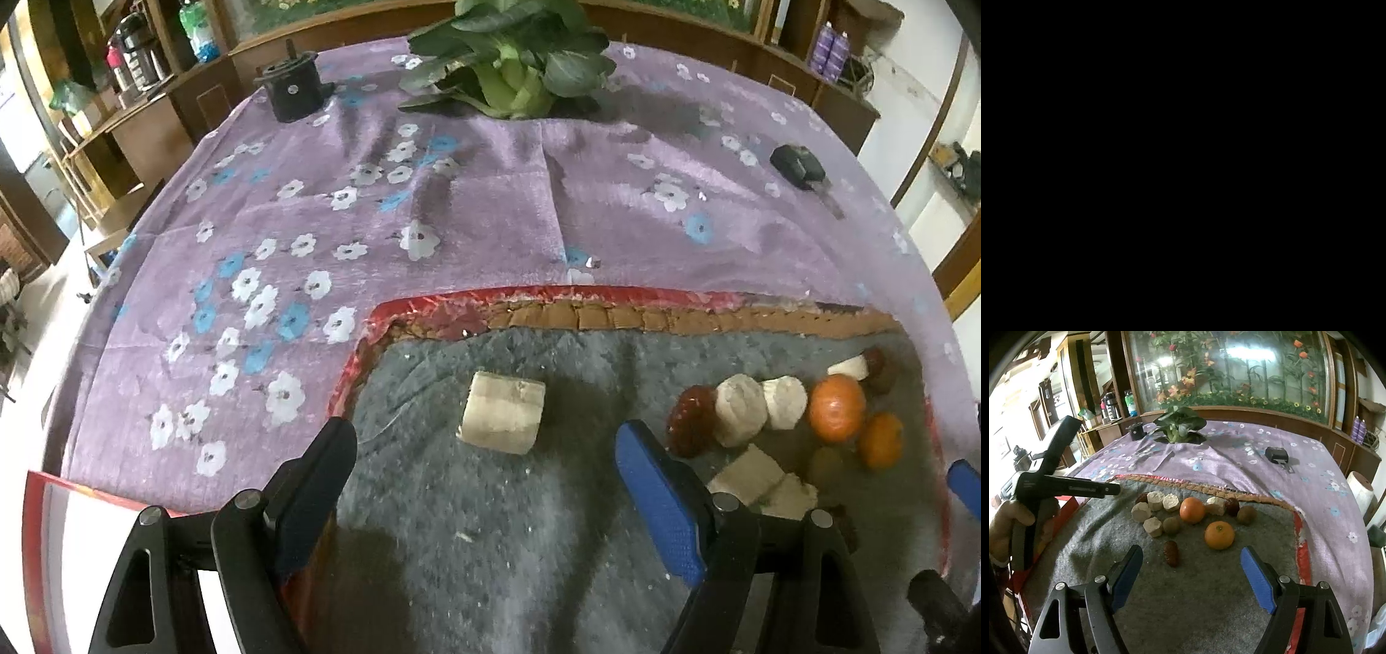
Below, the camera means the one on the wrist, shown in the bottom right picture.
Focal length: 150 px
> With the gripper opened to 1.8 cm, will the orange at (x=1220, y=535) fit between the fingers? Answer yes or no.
no
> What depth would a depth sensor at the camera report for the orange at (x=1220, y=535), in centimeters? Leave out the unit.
15.9
